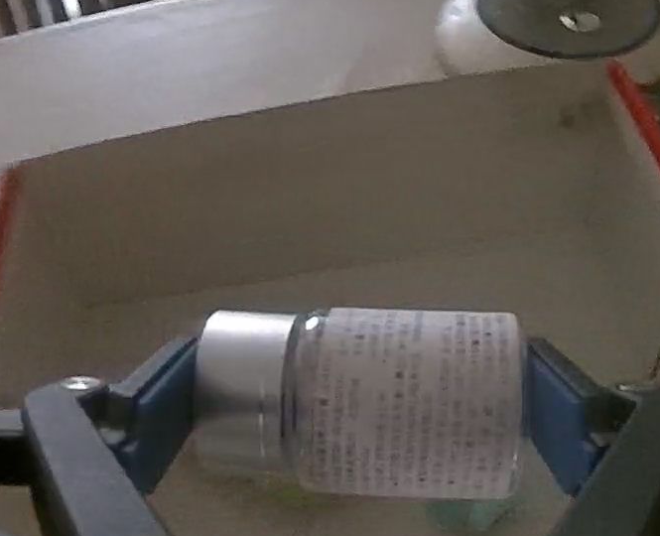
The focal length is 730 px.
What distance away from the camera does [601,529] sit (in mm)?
63

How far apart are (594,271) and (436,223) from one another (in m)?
0.081

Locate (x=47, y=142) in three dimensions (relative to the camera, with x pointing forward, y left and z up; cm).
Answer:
(46.6, 19.0, 8.0)

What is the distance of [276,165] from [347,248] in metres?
0.063

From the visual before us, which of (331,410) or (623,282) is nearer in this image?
(331,410)

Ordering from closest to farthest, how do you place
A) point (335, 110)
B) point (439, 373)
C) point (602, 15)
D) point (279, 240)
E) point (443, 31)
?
point (439, 373)
point (335, 110)
point (279, 240)
point (602, 15)
point (443, 31)

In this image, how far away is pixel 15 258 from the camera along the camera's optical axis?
11.34 inches

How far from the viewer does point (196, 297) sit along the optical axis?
0.367 meters

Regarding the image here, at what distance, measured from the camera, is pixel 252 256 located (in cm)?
35.3

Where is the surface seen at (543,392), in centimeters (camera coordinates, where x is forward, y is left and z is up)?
(11.1, -3.3, -2.0)

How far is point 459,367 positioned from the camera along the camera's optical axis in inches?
4.64

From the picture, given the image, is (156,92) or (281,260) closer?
(281,260)

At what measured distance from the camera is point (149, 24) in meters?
0.535

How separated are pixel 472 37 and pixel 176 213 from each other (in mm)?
224

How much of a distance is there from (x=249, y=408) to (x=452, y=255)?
255mm

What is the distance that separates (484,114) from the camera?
0.987 feet

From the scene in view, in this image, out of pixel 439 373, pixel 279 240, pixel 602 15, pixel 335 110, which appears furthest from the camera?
pixel 602 15

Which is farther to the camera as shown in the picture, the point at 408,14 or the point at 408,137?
the point at 408,14

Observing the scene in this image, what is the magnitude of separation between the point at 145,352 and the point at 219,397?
0.788ft

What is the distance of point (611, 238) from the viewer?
0.322 meters

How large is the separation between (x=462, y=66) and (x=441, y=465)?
1.172 feet

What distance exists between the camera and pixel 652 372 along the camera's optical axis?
0.295 meters

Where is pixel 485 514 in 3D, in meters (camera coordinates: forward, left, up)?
(0.265, -0.057, -0.094)
